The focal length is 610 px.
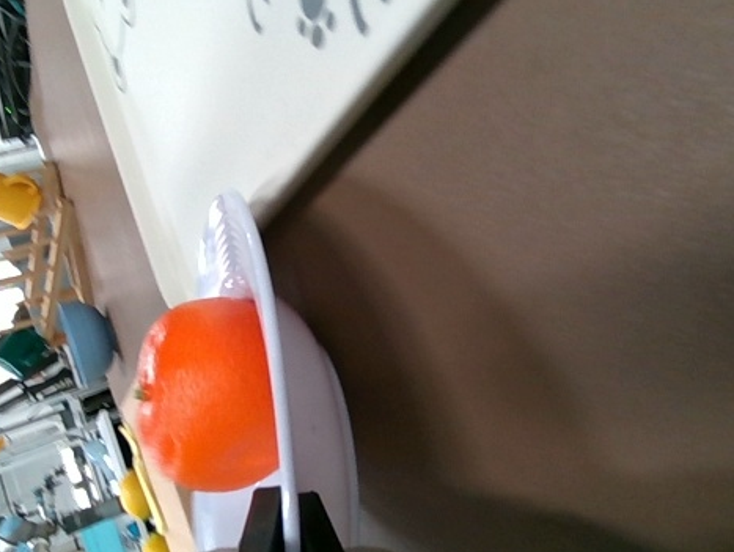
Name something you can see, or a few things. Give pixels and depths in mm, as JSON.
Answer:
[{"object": "orange", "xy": [206, 393], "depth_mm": 181}]

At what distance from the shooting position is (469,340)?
15.6 cm

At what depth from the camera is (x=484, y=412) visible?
0.518 ft

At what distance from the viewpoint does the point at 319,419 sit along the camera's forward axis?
16.9 centimetres

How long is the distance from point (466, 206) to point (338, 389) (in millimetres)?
72

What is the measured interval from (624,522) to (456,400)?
0.053 m

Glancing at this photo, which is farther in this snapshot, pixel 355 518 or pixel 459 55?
pixel 355 518

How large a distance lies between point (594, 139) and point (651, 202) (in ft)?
0.050

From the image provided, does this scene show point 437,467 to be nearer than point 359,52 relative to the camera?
No

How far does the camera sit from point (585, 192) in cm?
11.5

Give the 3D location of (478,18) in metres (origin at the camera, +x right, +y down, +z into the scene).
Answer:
(0.022, -0.052, 0.125)

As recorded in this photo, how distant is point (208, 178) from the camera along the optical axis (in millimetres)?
287

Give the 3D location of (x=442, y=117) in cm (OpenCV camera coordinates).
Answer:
(1.7, -3.6, 14.3)

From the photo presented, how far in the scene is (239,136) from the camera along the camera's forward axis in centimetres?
24.1

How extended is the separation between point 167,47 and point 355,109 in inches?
6.70

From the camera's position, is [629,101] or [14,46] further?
[14,46]

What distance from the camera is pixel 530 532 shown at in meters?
0.154

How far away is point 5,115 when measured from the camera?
1098 millimetres
